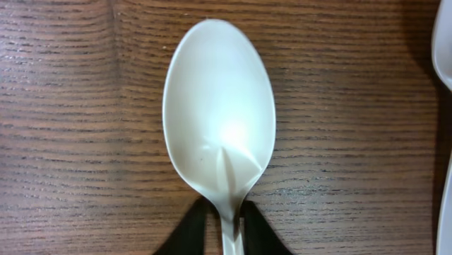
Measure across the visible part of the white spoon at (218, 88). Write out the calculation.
Actual size ~ 7.0 cm
Edges: (218, 20), (218, 213)
Apparent size = 213 - 20 = 193 px
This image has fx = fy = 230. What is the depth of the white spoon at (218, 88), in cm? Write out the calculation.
Depth = focal length * actual size / apparent size = 230 * 7.0 / 193 = 8.3 cm
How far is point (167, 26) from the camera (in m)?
0.075
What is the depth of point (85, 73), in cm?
7.6
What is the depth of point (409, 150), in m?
0.101
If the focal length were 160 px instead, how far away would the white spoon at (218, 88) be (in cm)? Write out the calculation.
Depth = focal length * actual size / apparent size = 160 * 7.0 / 193 = 5.8 cm
